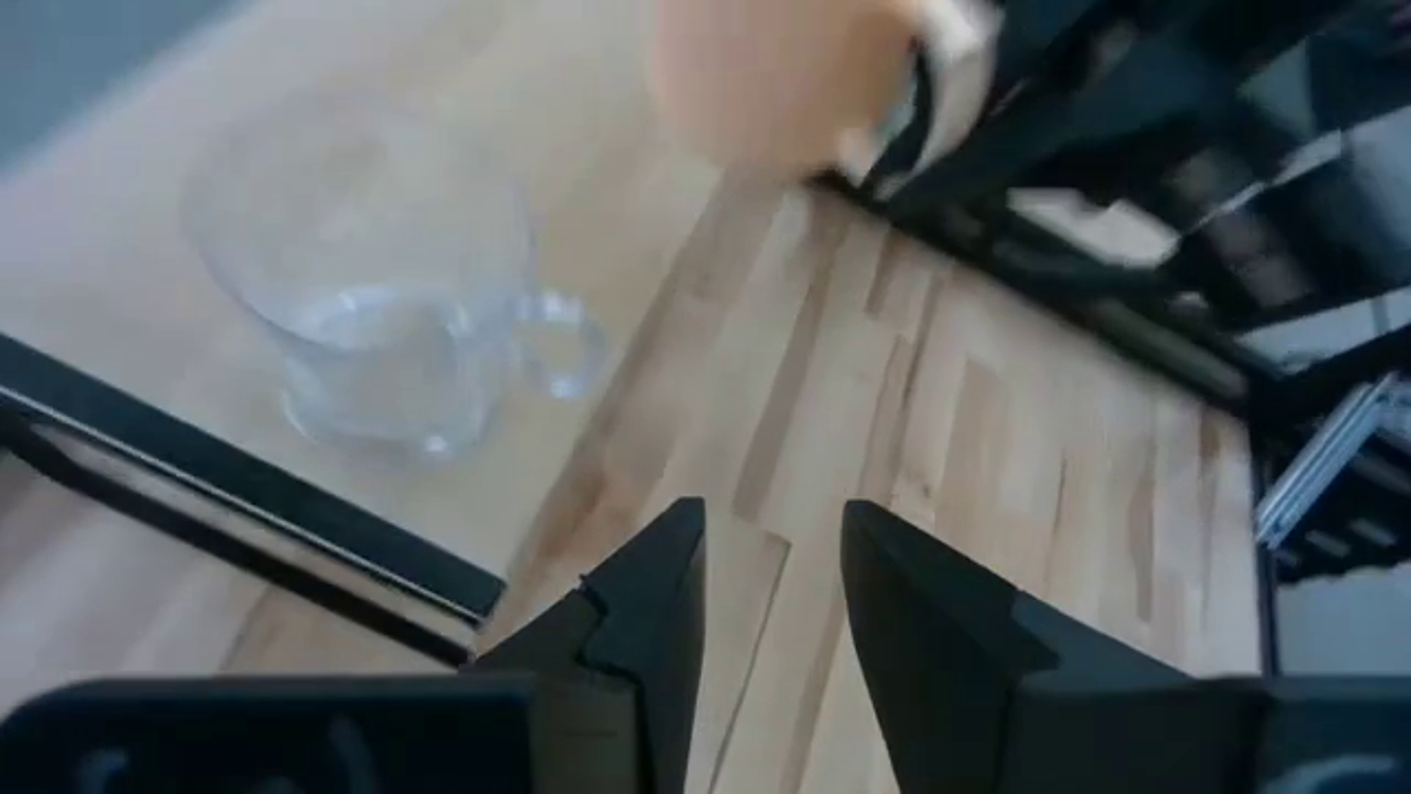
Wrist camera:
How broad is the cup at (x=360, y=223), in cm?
10.5

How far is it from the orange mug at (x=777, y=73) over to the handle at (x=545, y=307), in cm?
12.6

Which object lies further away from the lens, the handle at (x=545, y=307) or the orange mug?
handle

